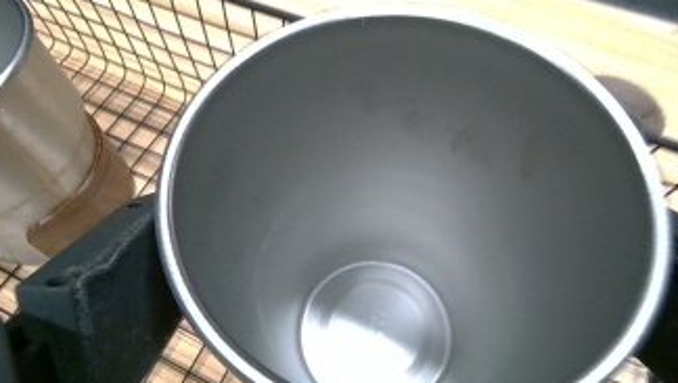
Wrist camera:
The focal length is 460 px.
| point (x=76, y=101) observed depth (mm) | 167 |
| point (x=672, y=101) observed depth (mm) | 236 |
| point (x=109, y=61) observed depth (mm) | 248 |
| point (x=674, y=365) observed depth (mm) | 68 |
| point (x=538, y=24) observed depth (mm) | 268 |
| point (x=9, y=273) observed depth (mm) | 193 |
| line length point (x=674, y=365) to point (x=672, y=101) (mm) | 222 |
| point (x=76, y=101) to point (x=40, y=145) straight line (mm) | 23 |
